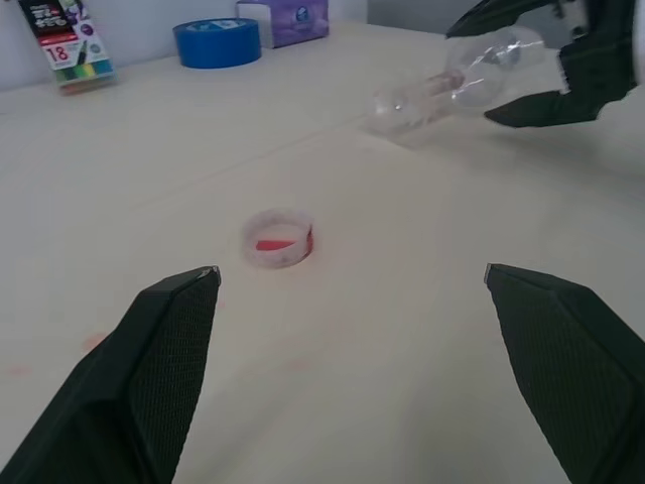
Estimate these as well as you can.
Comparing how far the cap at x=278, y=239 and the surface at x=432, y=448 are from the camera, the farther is the cap at x=278, y=239.
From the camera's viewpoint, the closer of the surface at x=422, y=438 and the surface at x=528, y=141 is the surface at x=422, y=438.
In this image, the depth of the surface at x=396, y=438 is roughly 131 mm.
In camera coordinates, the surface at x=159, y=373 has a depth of 67 mm.
